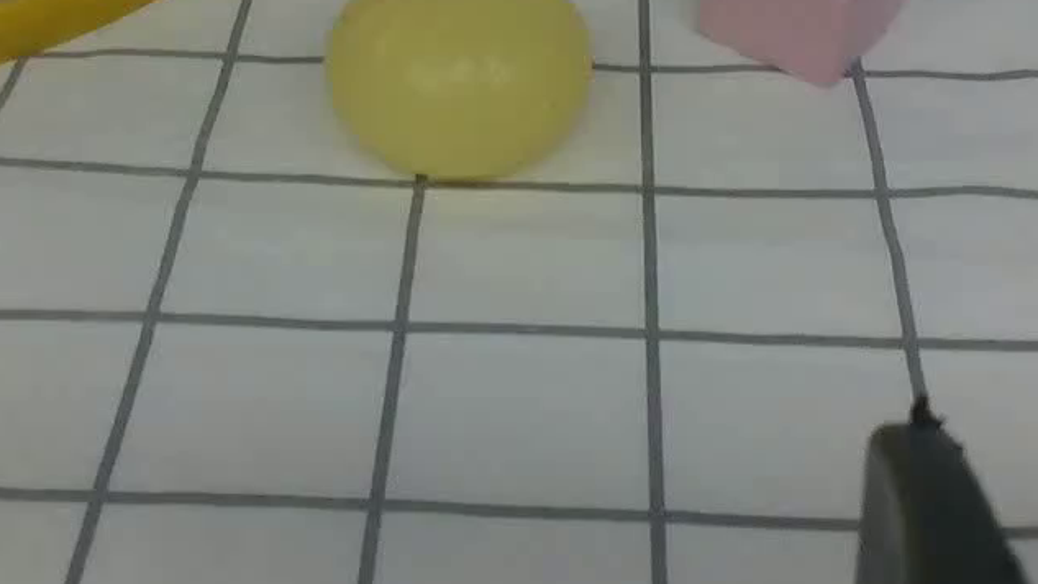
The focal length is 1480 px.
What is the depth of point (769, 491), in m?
0.249
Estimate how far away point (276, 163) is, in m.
0.312
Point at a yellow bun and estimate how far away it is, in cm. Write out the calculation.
Location: (459, 66)
Opposite edges: (323, 66), (591, 66)
Size in the image = 591 - 323 = 268 px
Physical size: about 5.4 cm
Depth = focal length * physical size / size in the image = 1480 * 5.4 / 268 = 29.8 cm
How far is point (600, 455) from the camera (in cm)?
25.6
